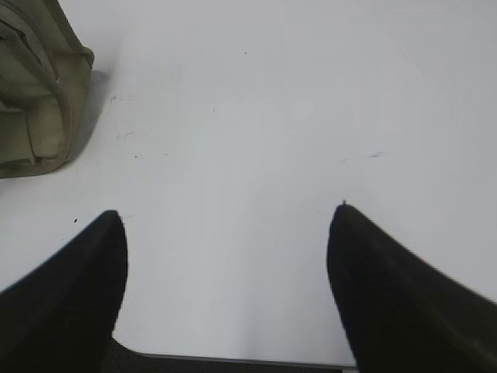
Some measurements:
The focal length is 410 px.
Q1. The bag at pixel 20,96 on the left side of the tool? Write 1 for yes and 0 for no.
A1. 1

